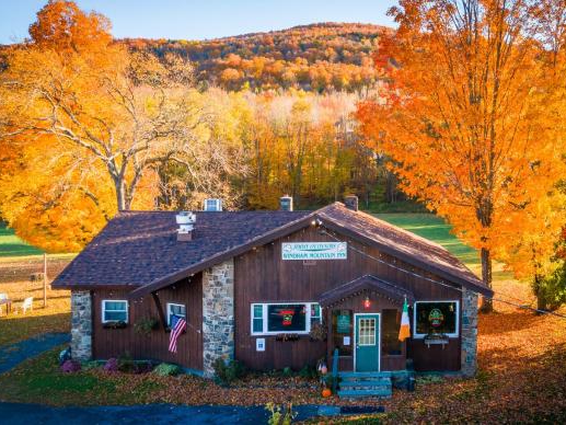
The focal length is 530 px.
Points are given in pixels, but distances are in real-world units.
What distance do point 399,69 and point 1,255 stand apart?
141 feet

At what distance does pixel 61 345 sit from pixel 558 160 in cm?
2004

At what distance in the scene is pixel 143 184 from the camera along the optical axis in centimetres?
3251

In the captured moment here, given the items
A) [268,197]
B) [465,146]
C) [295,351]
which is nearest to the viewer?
[295,351]

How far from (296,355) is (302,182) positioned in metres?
51.2

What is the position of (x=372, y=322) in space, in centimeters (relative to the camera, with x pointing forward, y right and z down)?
(1644, 277, 339)

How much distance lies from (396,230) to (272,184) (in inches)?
1612

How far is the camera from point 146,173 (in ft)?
110

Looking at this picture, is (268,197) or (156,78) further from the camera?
(268,197)

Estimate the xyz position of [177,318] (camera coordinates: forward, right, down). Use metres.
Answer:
(17.77, -3.48, 3.50)

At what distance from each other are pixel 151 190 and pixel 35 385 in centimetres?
1595

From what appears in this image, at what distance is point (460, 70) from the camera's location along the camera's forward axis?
65.9ft

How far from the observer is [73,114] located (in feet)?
93.6

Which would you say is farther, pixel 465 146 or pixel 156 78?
pixel 156 78

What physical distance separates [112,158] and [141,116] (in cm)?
263

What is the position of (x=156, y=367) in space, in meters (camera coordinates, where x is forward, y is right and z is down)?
(17.88, -4.23, 5.16)

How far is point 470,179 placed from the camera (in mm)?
20454

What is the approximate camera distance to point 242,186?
60.3m

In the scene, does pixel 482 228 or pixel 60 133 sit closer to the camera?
pixel 482 228

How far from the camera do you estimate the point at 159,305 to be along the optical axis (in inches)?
690

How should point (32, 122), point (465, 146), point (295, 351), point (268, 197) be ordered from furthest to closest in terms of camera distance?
point (268, 197)
point (32, 122)
point (465, 146)
point (295, 351)

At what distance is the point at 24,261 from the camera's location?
45.9m

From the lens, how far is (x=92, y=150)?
2849cm
